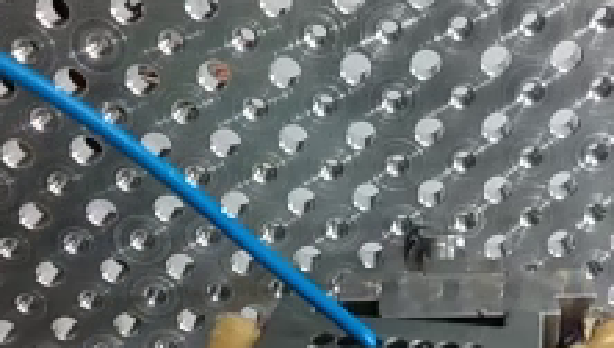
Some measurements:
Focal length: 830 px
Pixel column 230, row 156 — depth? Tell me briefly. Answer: From the lens, pixel column 230, row 156 is about 24.9 centimetres away.
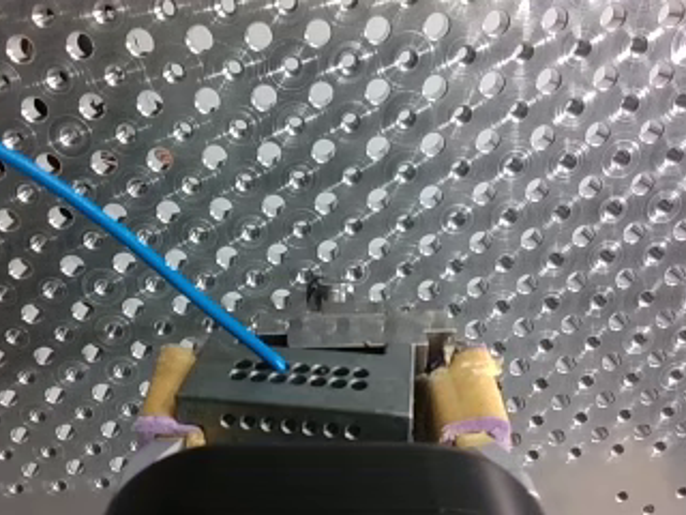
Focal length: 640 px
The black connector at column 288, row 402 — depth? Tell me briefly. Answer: From the lens, the black connector at column 288, row 402 is about 14.2 centimetres away.
